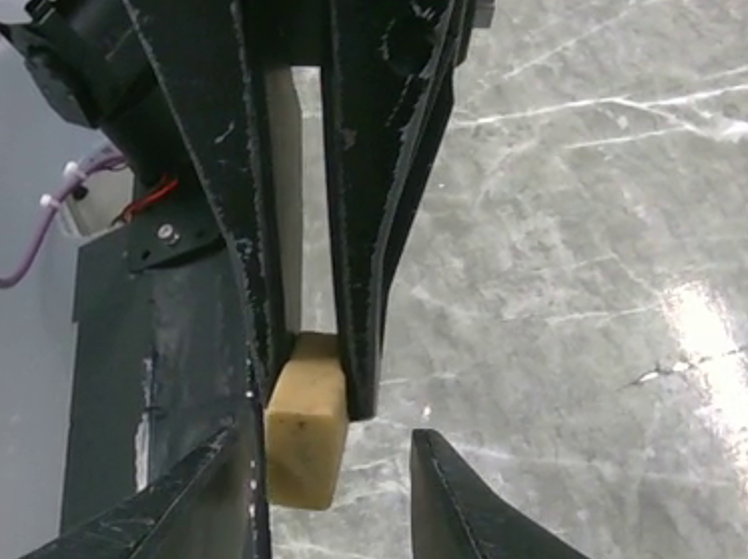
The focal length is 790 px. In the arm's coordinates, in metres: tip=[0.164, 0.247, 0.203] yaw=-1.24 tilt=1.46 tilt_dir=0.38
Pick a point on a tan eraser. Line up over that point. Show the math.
Tan eraser: pixel (309, 399)
Spot straight below the gripper: (325, 444)
Gap right in the image: about 0.001 m
Gap up in the image: about 0.004 m
Image right, in the arm's axes = (cos(yaw), sin(yaw)) = (cos(-1.24), sin(-1.24)) = (0.325, -0.946)
Image up, in the arm's axes = (-sin(yaw), cos(yaw)) = (0.946, 0.325)
Move = gap right * image right + gap up * image up = 0.001 * (0.325, -0.946) + 0.004 * (0.946, 0.325) = (0.004, 0.000) m
New position = tip + move = (0.164, 0.247) + (0.004, 0.000) = (0.168, 0.247) m
Distance to move = sqrt(0.004^2 + 0.000^2) = 0.004 m
Lined up to begin with (within 0.02 m)? 0.004 < 0.02, so yes
